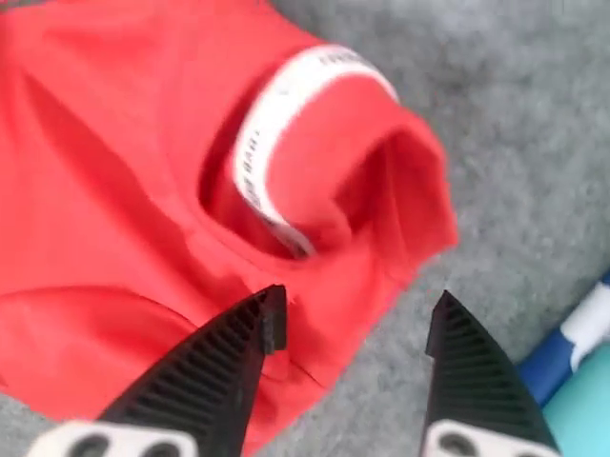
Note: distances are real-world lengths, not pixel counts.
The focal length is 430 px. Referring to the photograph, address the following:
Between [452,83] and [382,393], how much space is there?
0.411 feet

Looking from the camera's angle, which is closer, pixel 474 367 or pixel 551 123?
pixel 474 367

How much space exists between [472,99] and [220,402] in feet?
0.336

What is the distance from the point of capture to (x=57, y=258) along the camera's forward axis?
14.5cm

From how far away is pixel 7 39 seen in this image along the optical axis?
0.398 ft

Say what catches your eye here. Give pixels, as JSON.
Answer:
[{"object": "white-banded collar", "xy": [287, 125]}]

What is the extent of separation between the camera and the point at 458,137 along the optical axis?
0.128 metres

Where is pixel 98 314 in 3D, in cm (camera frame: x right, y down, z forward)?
(-7.6, 3.0, 15.1)

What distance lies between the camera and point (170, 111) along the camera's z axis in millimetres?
128

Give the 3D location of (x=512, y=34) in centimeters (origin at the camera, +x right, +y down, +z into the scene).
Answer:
(5.2, -5.2, 11.4)

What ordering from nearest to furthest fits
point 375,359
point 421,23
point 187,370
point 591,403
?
point 187,370, point 421,23, point 591,403, point 375,359

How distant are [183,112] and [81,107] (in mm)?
33

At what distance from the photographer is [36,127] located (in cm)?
13.2

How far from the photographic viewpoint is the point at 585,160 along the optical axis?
0.129 metres

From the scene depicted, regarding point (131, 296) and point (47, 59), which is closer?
point (47, 59)

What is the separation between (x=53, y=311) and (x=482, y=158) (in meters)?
0.150

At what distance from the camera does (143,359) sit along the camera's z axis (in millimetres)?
156

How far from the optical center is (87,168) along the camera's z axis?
13.9 centimetres
